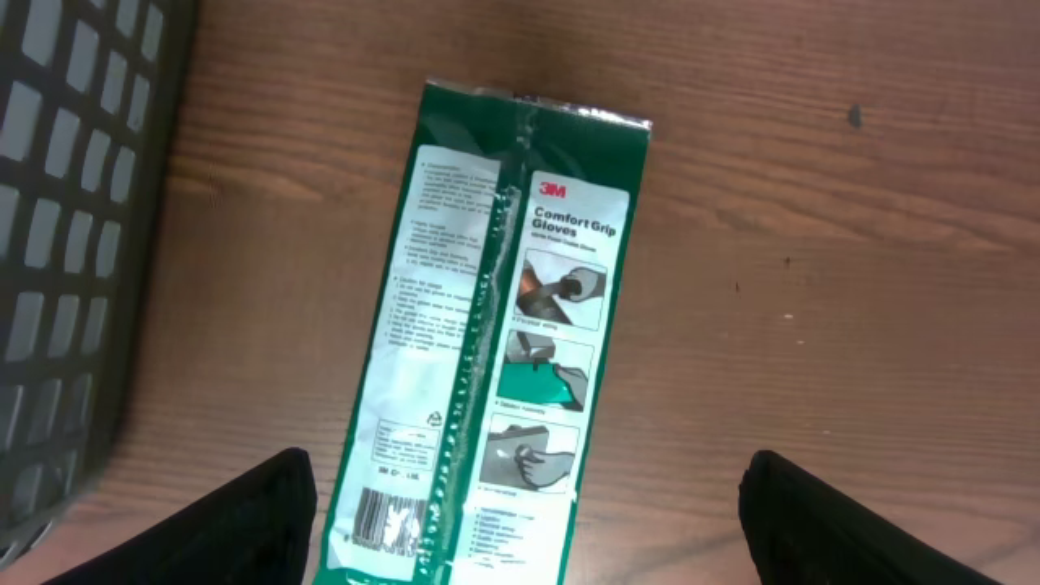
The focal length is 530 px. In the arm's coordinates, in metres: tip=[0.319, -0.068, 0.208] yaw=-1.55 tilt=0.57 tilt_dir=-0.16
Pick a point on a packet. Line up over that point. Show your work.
Packet: pixel (452, 509)
Where the gripper would land: (479, 388)
Error right in the picture ≈ -0.014 m
Error up in the picture ≈ -0.069 m
Picture right, in the arm's axes = (cos(yaw), sin(yaw)) = (cos(-1.55), sin(-1.55)) = (0.021, -1.000)
Picture up, in the arm's axes = (-sin(yaw), cos(yaw)) = (1.000, 0.021)
Move = error right × picture right + error up × picture up = -0.014 × (0.021, -1.000) + (-0.069) × (1.000, 0.021) = (-0.069, 0.013) m
Goal = tip + move = (0.319, -0.068) + (-0.069, 0.013) = (0.250, -0.055) m
Distance to move = √((-0.069)² + 0.013²) = 0.070 m
Lined up already (within 0.02 m)? 0.070 ≥ 0.02, so no
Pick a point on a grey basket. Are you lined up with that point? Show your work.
Grey basket: pixel (91, 51)
Where the gripper would land: (479, 388)
Error right in the picture ≈ -0.165 m
Error up in the picture ≈ 0.144 m
Picture right, in the arm's axes = (cos(yaw), sin(yaw)) = (cos(-1.55), sin(-1.55)) = (0.021, -1.000)
Picture up, in the arm's axes = (-sin(yaw), cos(yaw)) = (1.000, 0.021)
Move = error right × picture right + error up × picture up = -0.165 × (0.021, -1.000) + 0.144 × (1.000, 0.021) = (0.141, 0.168) m
Goal = tip + move = (0.319, -0.068) + (0.141, 0.168) = (0.460, 0.100) m
Distance to move = √(0.141² + 0.168²) = 0.219 m
Lined up (within 0.02 m)? 0.219 ≥ 0.02, so no
